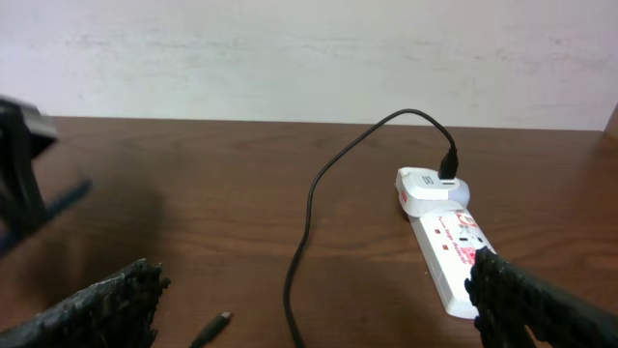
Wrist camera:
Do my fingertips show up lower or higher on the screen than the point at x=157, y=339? The fingertips are higher in the image.
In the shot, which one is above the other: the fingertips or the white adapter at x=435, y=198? The white adapter at x=435, y=198 appears above the fingertips in the shot.
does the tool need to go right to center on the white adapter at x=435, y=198 yep
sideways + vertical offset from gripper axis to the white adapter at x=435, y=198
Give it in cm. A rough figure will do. It's 13 centimetres right and 9 centimetres down.
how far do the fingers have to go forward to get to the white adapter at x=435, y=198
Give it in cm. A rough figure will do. Close to 22 centimetres.
